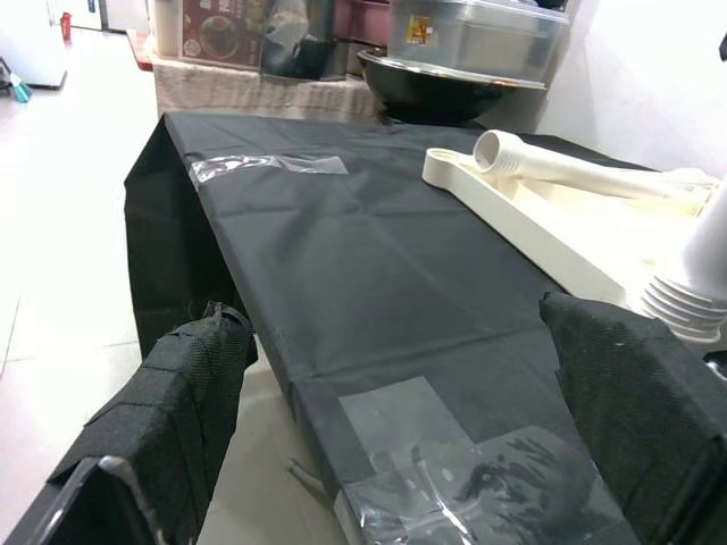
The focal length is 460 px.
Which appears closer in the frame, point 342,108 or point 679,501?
point 679,501

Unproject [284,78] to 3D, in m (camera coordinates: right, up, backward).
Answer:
(-0.206, 0.447, -1.090)

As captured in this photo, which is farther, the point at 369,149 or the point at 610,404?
the point at 369,149

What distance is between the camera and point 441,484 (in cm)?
19.6

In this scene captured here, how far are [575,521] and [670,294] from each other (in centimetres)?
17.2

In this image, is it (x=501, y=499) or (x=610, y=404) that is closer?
(x=610, y=404)

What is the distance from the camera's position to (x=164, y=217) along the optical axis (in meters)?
0.711

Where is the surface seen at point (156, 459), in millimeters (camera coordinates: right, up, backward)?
(-30, -27, -64)

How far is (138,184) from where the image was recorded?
0.678 metres

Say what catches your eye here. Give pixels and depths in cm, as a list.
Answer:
- loose white tube (557, 165): 53.0 cm

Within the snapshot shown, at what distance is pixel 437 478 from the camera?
19.9 cm

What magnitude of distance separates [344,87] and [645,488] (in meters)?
1.200

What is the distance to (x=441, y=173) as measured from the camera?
54.9cm

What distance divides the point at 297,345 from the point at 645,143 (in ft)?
2.833

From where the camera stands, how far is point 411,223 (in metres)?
0.436

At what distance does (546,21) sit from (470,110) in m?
0.224

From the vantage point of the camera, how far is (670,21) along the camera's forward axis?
0.807 meters

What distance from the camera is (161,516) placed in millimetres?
66
